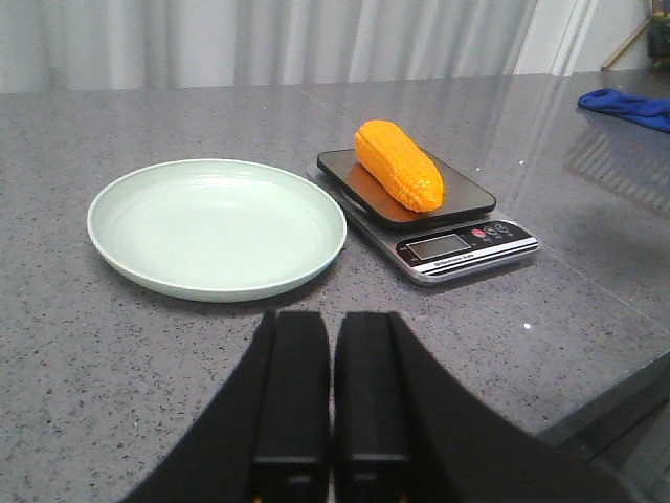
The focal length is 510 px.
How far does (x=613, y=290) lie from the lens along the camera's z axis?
0.442 metres

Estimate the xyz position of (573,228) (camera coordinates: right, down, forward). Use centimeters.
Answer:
(24.4, 0.1, 53.2)

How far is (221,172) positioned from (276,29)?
395 mm

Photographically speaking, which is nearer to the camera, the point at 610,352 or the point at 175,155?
the point at 610,352

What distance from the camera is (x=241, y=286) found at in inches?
14.42

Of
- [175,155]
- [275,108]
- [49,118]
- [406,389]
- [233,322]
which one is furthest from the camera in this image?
[275,108]

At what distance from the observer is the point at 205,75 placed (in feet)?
2.472

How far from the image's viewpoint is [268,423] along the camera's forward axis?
7.9 cm

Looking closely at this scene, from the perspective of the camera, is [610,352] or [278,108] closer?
[610,352]

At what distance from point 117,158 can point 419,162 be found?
30.7 cm

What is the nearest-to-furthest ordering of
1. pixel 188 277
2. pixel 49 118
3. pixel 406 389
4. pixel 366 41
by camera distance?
pixel 406 389 → pixel 188 277 → pixel 49 118 → pixel 366 41

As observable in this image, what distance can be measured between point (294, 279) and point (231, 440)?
0.279 metres

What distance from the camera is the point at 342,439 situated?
3.15 inches

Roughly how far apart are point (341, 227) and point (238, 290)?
0.117 m

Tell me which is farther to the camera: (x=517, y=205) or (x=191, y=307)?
(x=517, y=205)

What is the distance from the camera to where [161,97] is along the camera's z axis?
0.697 metres

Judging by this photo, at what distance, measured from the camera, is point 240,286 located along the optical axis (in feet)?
1.201

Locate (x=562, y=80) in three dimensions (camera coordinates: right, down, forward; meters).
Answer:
(0.497, -0.325, 1.135)

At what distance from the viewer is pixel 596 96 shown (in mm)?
955

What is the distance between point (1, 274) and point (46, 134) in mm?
253

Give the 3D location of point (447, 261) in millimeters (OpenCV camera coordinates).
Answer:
(89, 26, 408)

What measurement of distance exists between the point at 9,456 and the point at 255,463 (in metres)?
0.237

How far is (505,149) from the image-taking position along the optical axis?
0.713 meters
